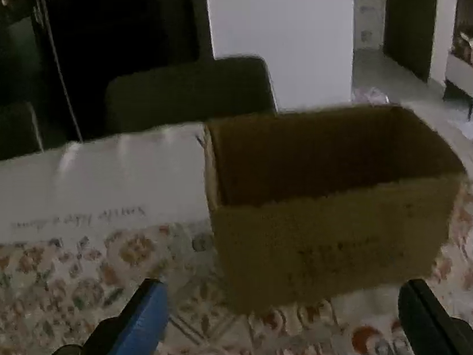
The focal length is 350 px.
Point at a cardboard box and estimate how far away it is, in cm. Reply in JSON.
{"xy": [324, 205], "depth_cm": 27.2}
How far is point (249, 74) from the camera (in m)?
0.71
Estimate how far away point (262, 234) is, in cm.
28.1
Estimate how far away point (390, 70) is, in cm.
298.4
